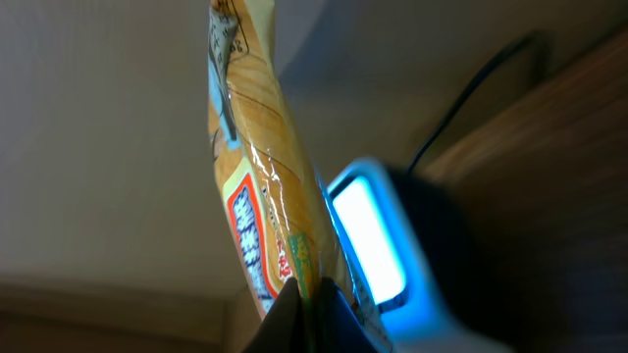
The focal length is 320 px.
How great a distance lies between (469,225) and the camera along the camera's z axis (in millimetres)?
195

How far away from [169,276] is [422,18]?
0.676 metres

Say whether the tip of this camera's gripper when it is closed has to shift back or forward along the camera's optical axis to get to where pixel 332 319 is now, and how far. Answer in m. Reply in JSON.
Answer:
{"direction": "back", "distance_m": 0.028}

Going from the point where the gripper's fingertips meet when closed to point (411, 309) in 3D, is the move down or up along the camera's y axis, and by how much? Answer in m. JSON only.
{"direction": "down", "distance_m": 0.034}

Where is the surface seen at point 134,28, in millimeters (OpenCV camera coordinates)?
(-108, -90, 194)

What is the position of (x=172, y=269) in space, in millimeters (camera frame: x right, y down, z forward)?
(-275, 186, 629)

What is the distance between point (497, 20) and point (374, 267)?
0.165 metres

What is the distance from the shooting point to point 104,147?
0.303 meters

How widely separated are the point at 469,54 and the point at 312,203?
6.96 inches

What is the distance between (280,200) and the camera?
0.096 metres

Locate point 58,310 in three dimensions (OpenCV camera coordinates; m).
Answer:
(-0.607, 0.324, 0.757)

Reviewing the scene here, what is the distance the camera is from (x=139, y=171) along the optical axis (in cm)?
33.9

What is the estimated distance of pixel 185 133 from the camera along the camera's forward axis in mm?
281

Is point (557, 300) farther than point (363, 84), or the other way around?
point (363, 84)

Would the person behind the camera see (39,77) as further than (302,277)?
Yes

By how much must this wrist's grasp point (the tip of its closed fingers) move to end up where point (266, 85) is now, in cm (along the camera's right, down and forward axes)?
(-1.4, -6.3, 0.6)

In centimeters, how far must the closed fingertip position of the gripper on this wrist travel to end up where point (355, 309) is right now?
1.5

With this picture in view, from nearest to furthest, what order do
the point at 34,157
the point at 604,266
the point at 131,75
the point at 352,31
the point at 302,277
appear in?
1. the point at 302,277
2. the point at 604,266
3. the point at 352,31
4. the point at 131,75
5. the point at 34,157

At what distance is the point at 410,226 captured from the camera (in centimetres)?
16.7

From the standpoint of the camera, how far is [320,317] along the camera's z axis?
7.4 cm

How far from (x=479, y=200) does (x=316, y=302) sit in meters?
0.177

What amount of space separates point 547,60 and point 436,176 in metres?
0.106

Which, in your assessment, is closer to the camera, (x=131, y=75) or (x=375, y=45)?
(x=375, y=45)

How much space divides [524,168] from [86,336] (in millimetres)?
965

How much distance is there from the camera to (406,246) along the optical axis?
0.166 metres

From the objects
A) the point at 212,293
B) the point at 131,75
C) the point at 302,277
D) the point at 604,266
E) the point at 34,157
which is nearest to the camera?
the point at 302,277

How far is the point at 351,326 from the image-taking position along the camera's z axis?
6.4 cm
